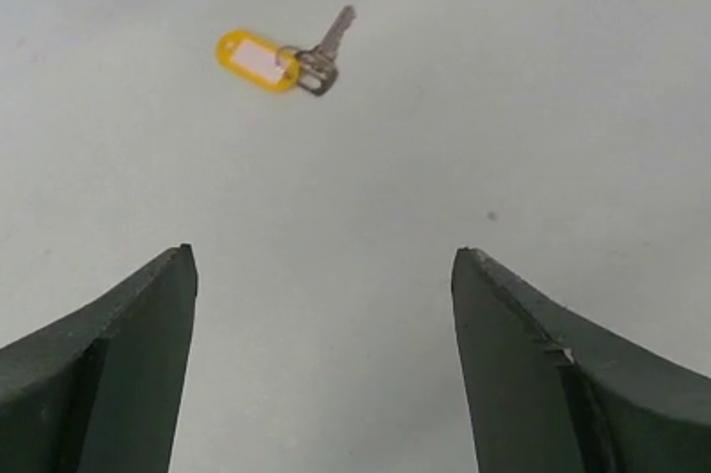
To line up with the tiny yellow key seen at (271,67), the gripper must shift left.
To be level with the tiny yellow key seen at (271,67), the gripper must still advance 18.7 centimetres.
In the left-right direction, the shiny metal key seen at (317,61) is displaced from the claw by 0.4 centimetres to the left.
From the lens, the shiny metal key seen at (317,61) is about 35.6 centimetres away.
